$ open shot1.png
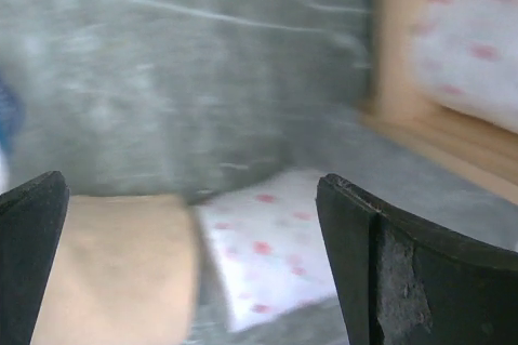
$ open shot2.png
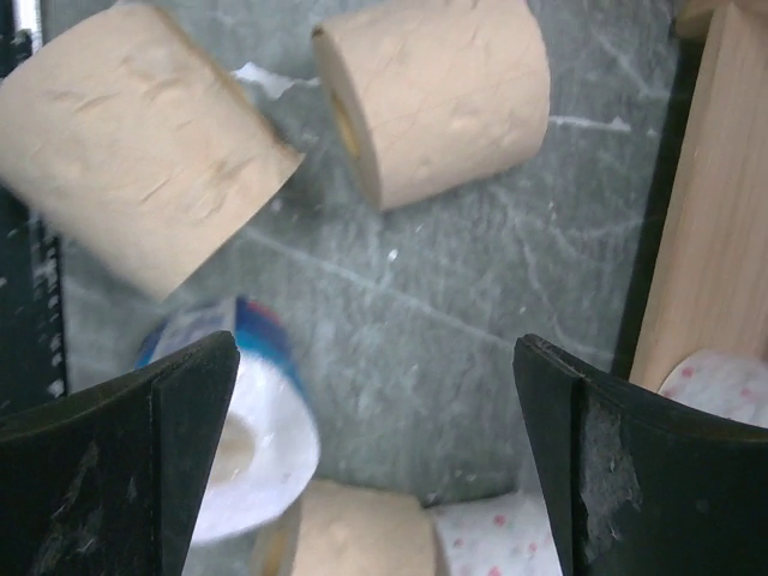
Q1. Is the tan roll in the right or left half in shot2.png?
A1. left

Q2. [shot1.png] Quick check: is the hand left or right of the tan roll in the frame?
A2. right

